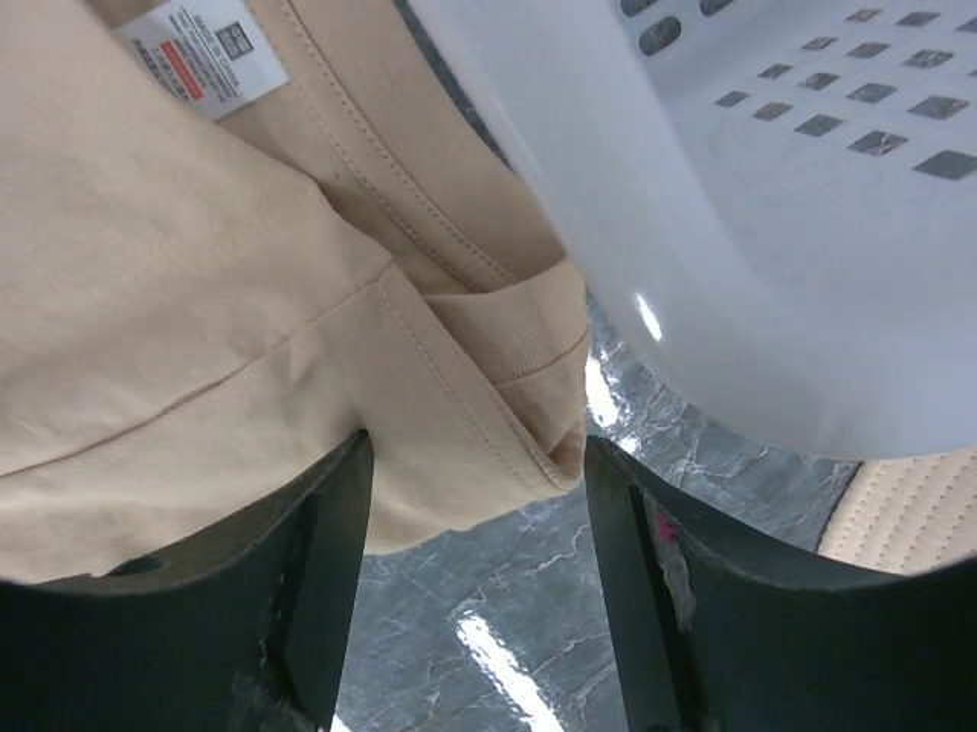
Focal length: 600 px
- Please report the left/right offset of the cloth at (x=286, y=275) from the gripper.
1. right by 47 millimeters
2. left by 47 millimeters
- 2
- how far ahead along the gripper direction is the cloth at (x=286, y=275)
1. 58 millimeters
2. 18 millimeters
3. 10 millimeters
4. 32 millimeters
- 4
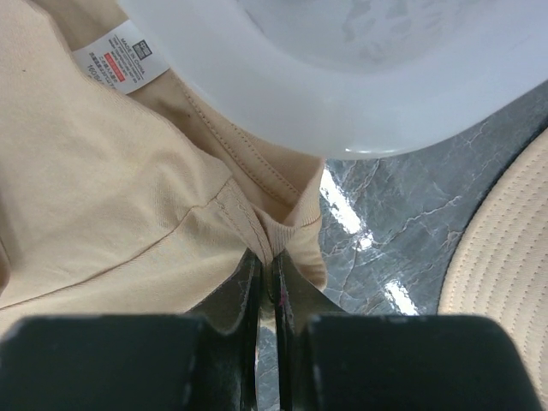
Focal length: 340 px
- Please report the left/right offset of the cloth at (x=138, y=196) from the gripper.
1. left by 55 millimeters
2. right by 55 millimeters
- 1
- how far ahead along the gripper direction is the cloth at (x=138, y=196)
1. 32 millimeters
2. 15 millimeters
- 2
